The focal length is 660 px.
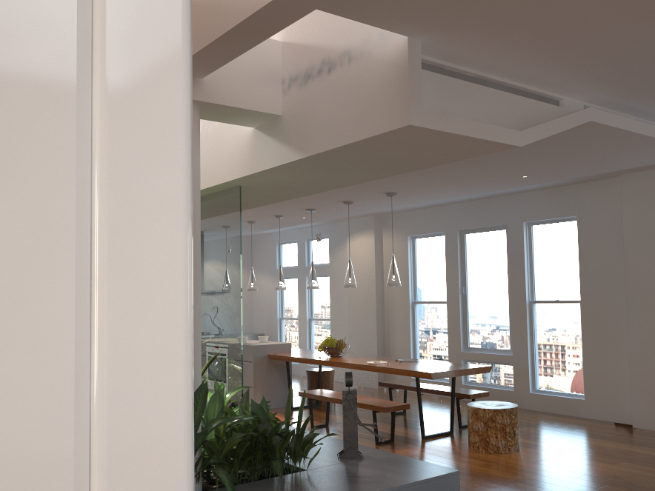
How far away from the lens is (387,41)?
11.0ft

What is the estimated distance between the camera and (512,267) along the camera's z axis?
8.43 meters

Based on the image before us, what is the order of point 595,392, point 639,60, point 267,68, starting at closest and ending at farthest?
point 639,60, point 267,68, point 595,392

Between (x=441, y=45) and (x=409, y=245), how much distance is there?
21.9ft

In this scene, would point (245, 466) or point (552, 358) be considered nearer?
point (245, 466)

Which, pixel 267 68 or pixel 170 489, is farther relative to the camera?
pixel 267 68

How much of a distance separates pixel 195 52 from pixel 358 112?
906mm

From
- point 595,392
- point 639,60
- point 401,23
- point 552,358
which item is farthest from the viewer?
point 552,358

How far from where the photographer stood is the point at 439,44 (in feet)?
11.0

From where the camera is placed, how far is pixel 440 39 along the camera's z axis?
3.30 metres

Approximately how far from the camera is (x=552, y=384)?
8.00 metres

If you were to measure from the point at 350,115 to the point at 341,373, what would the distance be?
8056 millimetres

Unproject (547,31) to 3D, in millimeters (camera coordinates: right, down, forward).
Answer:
(1069, -1042, 3229)

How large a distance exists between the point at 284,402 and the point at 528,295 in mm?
3429

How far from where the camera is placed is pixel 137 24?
190mm

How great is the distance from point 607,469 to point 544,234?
3507 millimetres

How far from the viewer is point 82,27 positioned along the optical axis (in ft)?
0.59

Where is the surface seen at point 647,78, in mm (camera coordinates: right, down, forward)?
(1907, -999, 3965)

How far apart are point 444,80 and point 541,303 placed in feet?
17.2

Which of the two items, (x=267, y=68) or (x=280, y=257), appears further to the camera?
(x=280, y=257)

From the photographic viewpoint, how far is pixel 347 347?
7909mm

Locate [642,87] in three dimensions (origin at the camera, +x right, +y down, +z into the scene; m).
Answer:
(1.97, -0.99, 4.15)

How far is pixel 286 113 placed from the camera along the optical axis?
4.09 meters
